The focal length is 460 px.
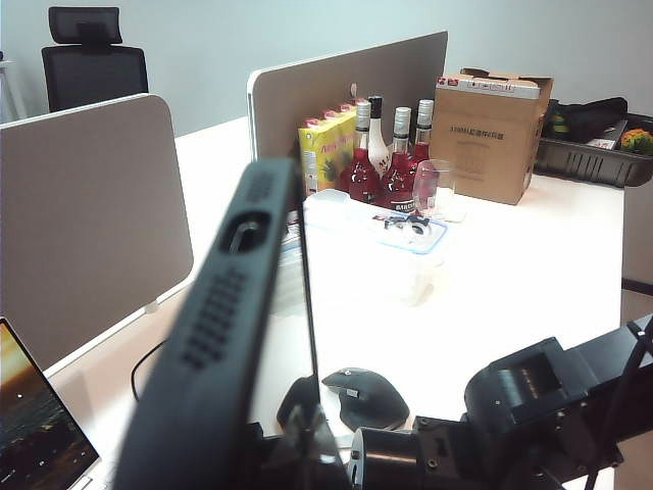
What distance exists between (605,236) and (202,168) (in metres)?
1.10

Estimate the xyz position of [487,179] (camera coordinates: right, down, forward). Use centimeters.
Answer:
(40.0, -17.7, 122.1)

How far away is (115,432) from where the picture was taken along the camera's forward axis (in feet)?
1.90

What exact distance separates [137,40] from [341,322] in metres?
2.68

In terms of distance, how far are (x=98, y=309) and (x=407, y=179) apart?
0.62 m

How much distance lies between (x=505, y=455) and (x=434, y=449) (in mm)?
42

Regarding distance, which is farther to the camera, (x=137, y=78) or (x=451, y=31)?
(x=137, y=78)

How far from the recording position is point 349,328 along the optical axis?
764 mm

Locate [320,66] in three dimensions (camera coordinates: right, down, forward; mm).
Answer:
(-33, -407, 1054)

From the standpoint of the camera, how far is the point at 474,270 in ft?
3.06

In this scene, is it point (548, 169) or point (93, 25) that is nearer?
point (548, 169)

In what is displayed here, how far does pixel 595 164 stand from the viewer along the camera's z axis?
1.33 m

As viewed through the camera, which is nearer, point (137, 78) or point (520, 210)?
point (520, 210)

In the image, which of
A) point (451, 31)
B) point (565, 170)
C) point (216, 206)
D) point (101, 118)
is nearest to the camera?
point (101, 118)

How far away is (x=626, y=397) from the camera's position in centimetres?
23.9

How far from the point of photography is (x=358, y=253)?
0.81 m

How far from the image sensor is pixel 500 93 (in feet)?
3.65

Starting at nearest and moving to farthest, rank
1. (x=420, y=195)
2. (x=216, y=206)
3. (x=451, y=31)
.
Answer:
1. (x=420, y=195)
2. (x=216, y=206)
3. (x=451, y=31)

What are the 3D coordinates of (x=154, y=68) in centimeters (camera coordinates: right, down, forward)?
(-109.1, -107.2, 281.3)

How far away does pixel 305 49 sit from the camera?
7.792 ft

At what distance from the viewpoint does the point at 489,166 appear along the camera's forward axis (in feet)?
3.96

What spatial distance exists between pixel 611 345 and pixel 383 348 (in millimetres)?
480

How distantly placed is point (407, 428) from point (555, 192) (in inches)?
37.84
